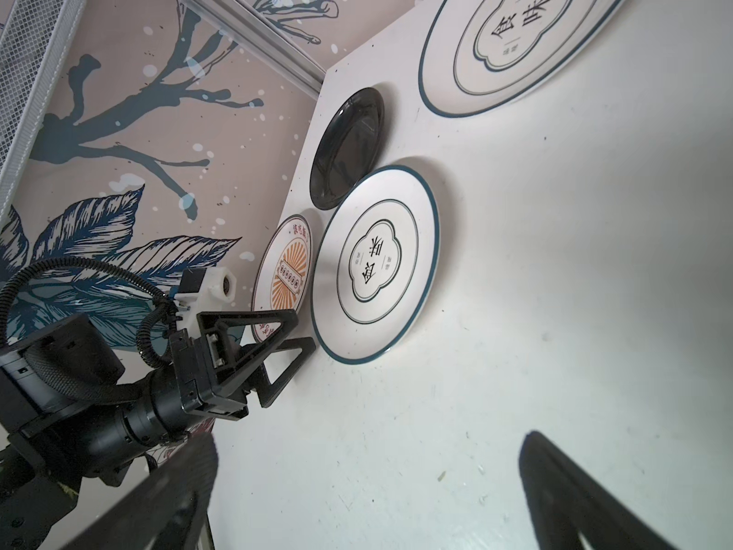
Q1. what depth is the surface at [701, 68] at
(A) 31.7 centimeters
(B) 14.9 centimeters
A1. (B) 14.9 centimeters

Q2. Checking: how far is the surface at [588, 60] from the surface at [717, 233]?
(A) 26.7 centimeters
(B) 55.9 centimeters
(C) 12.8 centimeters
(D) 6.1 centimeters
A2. (C) 12.8 centimeters

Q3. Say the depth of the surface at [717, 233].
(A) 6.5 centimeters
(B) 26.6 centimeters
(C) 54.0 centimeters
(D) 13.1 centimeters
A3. (D) 13.1 centimeters

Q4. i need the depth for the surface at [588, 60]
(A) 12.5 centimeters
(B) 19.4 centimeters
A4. (B) 19.4 centimeters

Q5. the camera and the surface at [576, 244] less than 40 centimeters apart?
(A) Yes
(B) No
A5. (A) Yes

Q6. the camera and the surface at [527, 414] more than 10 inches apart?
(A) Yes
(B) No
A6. (B) No

